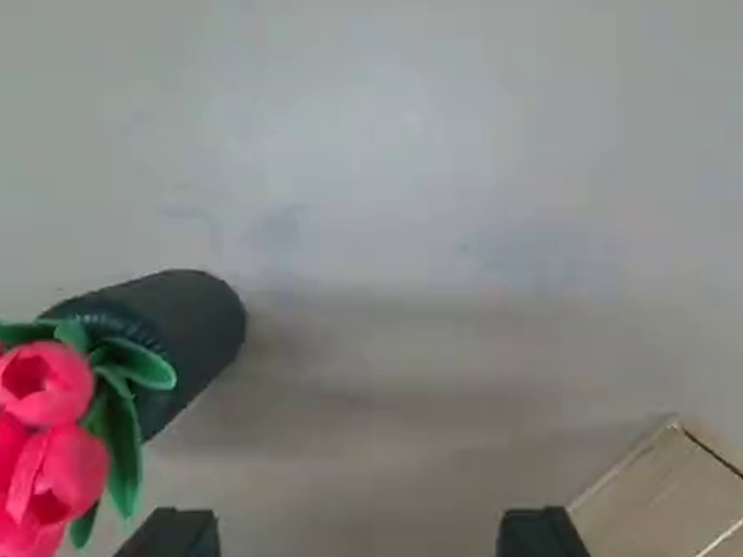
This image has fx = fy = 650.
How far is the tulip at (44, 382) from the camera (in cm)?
23.8
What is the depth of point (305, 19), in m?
0.523
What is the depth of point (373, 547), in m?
0.598
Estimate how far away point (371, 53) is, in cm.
52.8
